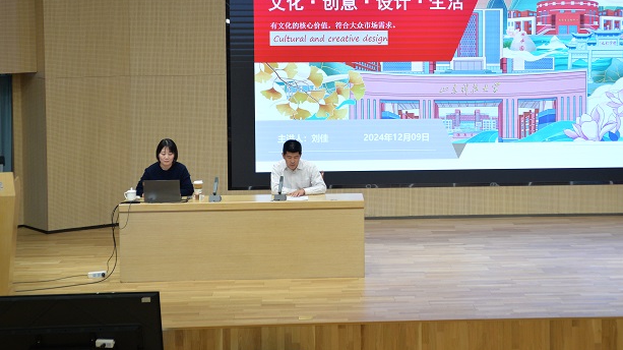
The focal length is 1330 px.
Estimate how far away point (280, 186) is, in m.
12.711
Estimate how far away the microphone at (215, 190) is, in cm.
1271.3
